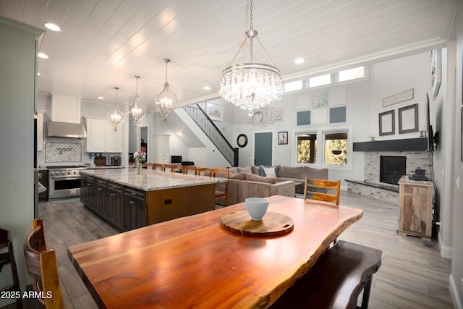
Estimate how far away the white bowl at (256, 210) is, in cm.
153.6
